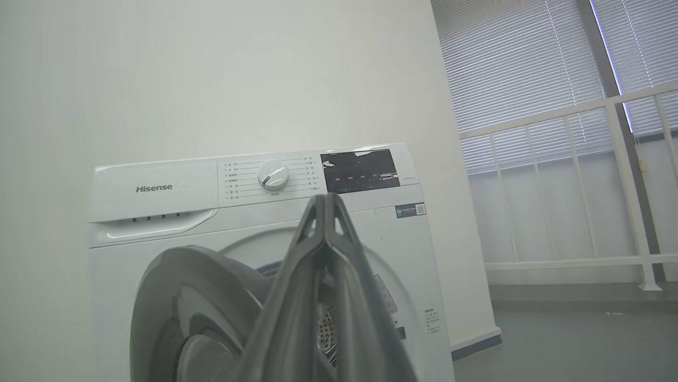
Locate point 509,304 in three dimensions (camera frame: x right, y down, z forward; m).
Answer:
(1.020, 0.711, 1.501)

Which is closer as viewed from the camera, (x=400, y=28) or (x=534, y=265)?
(x=400, y=28)

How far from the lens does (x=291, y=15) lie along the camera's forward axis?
1154 mm

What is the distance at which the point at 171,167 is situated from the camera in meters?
0.452

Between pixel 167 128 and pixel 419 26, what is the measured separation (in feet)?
4.113

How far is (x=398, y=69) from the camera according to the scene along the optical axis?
124.2cm

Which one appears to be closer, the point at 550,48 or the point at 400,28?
the point at 400,28

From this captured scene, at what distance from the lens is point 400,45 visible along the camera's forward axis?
126.0 cm

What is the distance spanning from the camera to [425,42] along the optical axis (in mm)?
1291

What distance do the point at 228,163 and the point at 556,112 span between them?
6.177 feet

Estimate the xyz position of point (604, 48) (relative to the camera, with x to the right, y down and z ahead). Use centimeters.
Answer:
(152.5, -77.7, 137.7)

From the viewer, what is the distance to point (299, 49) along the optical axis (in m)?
1.140

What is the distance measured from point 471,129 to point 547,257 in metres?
0.941

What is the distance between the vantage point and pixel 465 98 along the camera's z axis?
1782 millimetres

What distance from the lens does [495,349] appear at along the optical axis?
1154mm

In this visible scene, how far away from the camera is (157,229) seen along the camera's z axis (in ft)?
1.374

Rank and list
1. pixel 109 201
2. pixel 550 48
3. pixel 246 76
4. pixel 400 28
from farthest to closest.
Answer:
pixel 550 48
pixel 400 28
pixel 246 76
pixel 109 201

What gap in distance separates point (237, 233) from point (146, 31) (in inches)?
42.05

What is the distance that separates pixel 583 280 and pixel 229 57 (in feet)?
7.360

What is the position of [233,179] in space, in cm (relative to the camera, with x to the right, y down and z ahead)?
(-18.6, -0.9, 47.0)

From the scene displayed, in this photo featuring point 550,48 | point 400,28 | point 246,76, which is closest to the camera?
point 246,76

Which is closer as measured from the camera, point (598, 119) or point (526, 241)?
point (598, 119)

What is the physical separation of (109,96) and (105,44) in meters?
0.218
